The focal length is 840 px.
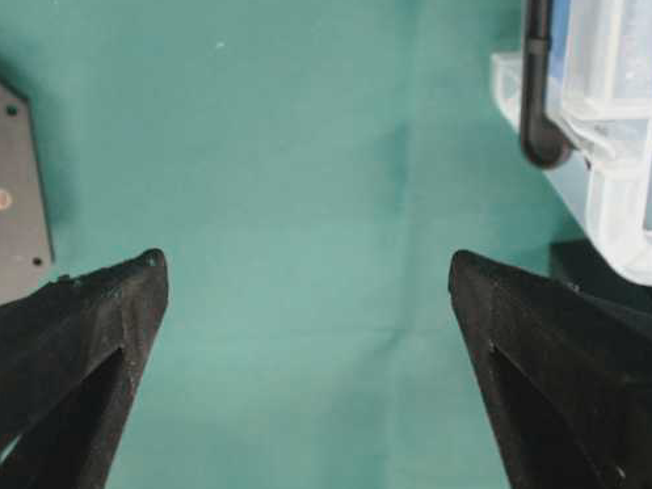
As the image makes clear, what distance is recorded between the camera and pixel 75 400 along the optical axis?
137 mm

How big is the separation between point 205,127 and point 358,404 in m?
0.192

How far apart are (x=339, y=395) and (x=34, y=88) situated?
240 mm

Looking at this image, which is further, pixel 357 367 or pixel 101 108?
pixel 357 367

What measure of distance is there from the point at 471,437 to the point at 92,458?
1.347 feet

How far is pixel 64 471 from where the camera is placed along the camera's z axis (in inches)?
5.02

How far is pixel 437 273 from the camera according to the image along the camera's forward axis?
45.8 cm

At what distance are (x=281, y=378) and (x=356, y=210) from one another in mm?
114

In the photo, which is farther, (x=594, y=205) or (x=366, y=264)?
(x=366, y=264)

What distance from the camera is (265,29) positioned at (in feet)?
1.282

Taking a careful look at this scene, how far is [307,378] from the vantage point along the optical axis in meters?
0.484

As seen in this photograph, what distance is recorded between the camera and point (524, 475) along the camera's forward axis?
0.420 feet

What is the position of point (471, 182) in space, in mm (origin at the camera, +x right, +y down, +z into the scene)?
(75, -32, 434)

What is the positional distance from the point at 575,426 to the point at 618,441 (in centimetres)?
1.4

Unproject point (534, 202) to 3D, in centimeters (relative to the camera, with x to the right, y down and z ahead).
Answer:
(10.9, -2.2, 44.1)

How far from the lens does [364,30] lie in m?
0.394

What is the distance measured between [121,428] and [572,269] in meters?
0.334

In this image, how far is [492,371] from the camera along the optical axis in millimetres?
142

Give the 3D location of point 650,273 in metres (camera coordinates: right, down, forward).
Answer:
(0.106, 0.009, 0.277)

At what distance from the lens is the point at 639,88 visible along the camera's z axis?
0.250m

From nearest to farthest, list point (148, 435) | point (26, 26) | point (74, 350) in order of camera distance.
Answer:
point (74, 350) → point (26, 26) → point (148, 435)

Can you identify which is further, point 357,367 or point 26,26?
point 357,367

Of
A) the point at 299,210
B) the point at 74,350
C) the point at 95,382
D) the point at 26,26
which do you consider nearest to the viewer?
the point at 74,350
